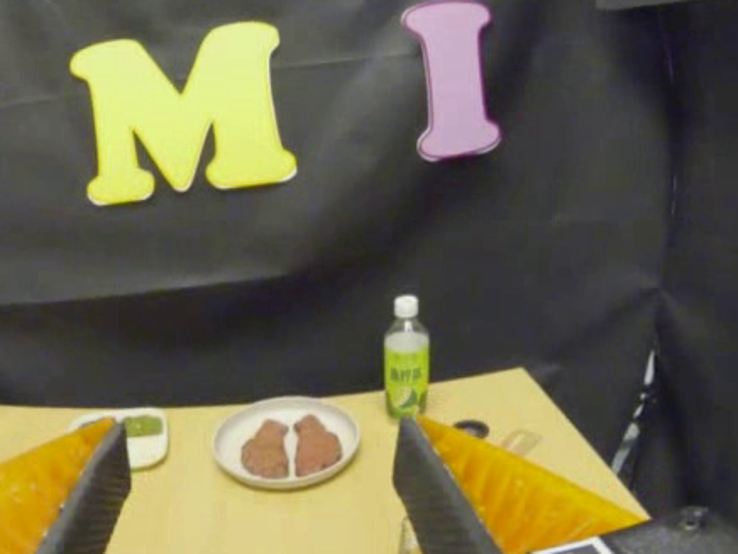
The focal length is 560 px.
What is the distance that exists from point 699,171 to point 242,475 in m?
0.998

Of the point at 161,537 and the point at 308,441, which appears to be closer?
the point at 161,537

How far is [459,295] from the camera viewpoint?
3.415ft

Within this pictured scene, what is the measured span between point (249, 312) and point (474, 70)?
64.3cm

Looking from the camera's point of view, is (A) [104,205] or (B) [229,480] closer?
(B) [229,480]

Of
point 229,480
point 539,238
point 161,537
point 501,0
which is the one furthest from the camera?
point 539,238

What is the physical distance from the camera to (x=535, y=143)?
98.3cm

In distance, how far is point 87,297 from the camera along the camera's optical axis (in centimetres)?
85.1

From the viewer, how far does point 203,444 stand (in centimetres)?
73.5

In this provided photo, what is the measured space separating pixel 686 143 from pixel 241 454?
102.4 cm

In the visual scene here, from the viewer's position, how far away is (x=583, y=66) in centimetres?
95.0

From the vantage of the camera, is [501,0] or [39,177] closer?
[39,177]

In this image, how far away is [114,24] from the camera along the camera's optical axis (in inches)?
29.47

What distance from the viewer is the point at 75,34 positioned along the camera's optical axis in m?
0.730

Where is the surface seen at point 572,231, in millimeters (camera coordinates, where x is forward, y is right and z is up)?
(1042, 414, 92)

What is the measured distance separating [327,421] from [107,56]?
753mm

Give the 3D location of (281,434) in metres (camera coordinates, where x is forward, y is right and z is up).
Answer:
(0.745, -0.115, -0.257)

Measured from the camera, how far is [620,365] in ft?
3.710

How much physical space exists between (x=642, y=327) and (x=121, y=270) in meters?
1.075

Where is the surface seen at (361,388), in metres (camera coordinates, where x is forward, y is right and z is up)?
(1.056, -0.009, -0.249)

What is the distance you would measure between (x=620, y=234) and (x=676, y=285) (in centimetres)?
18.2

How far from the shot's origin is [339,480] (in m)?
0.666

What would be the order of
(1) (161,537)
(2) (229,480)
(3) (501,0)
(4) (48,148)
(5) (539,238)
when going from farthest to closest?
(5) (539,238) > (3) (501,0) > (4) (48,148) > (2) (229,480) > (1) (161,537)
